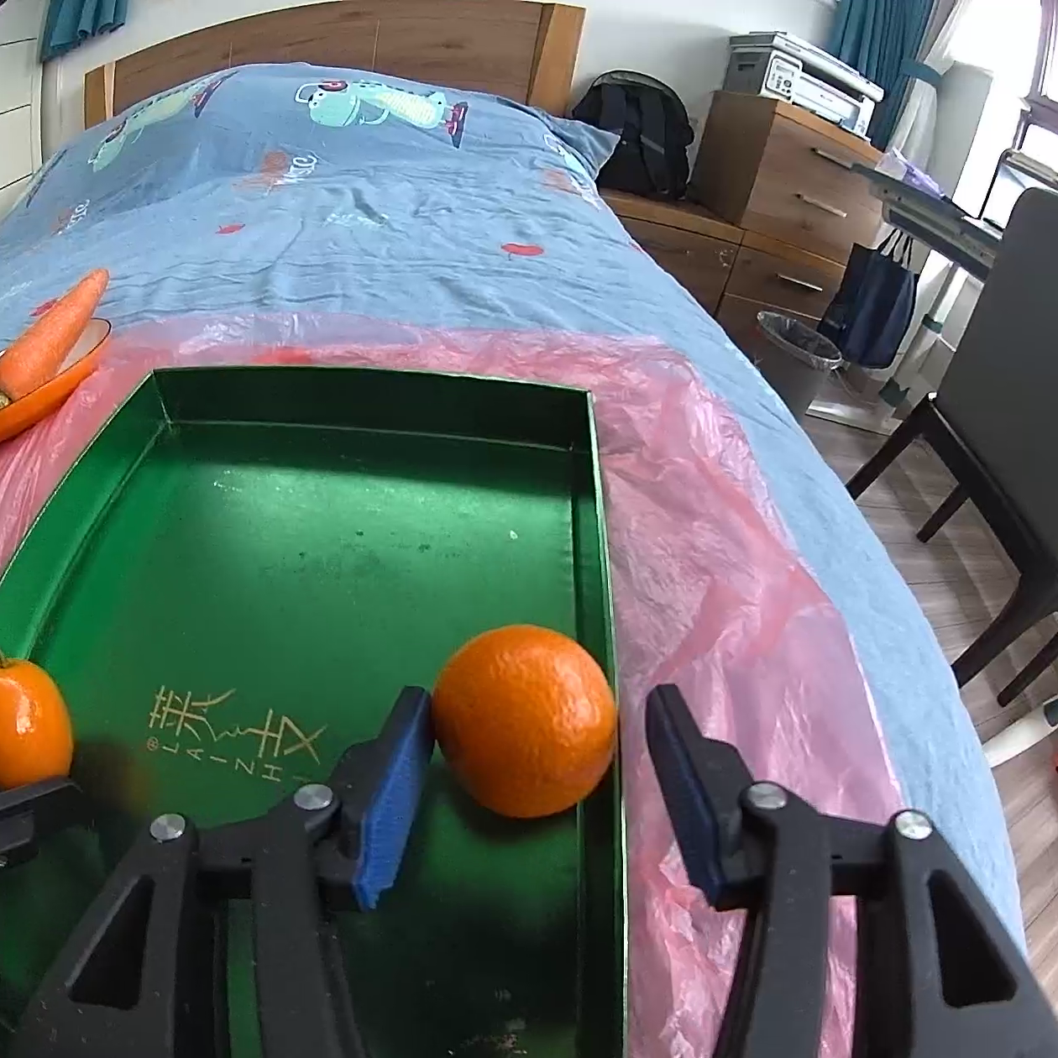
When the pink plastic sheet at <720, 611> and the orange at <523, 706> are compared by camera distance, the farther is the pink plastic sheet.
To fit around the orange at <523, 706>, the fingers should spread 42 millimeters.
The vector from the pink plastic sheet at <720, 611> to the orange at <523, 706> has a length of 85 millimeters.
